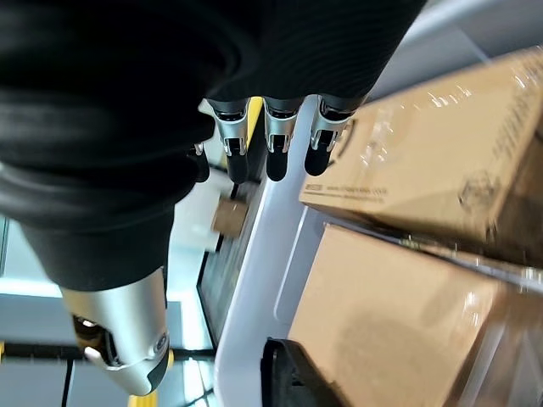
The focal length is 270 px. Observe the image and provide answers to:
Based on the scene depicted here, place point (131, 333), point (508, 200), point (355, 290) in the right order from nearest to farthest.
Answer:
point (131, 333)
point (508, 200)
point (355, 290)

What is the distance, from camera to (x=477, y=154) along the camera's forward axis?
7.33 inches

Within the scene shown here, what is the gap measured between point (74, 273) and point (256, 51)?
2.66 inches

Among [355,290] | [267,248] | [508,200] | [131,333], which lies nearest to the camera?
[131,333]

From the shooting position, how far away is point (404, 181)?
0.23m

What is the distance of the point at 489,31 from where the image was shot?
0.643 feet

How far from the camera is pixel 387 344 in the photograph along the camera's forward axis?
0.803ft

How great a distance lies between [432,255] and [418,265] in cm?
1.4

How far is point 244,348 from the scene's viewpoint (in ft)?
1.37

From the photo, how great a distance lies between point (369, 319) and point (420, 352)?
5.9cm

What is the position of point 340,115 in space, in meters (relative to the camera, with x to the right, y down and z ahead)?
(0.038, -0.047, 0.125)

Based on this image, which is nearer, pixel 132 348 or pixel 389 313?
pixel 132 348

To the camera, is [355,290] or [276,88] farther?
[355,290]

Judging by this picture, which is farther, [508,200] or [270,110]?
[508,200]

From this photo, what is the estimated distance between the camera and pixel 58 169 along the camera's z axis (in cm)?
5.0

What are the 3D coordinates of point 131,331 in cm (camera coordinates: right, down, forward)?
(-3.8, 3.5, 8.1)

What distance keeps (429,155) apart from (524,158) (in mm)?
61

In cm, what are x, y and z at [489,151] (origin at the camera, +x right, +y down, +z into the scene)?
(15.5, -4.4, 17.9)

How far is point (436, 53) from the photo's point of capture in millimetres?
231

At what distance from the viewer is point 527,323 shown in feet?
0.57

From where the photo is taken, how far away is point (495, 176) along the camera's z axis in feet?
0.57

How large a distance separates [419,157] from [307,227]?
19.8cm
